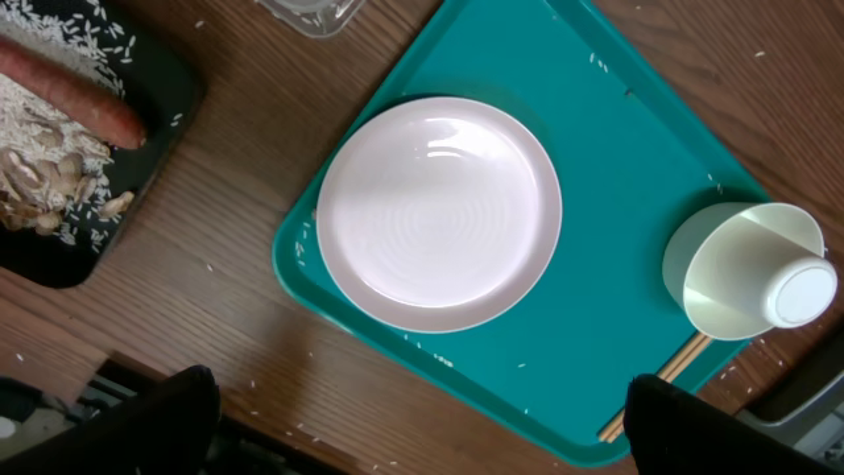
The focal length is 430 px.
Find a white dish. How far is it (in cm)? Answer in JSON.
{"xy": [441, 203], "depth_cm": 33.7}
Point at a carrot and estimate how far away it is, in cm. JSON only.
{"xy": [89, 104], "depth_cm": 25.9}
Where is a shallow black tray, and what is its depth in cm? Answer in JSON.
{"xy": [162, 85], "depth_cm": 28.3}
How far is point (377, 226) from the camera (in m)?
0.336
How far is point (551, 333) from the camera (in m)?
0.394
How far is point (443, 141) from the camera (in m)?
0.319
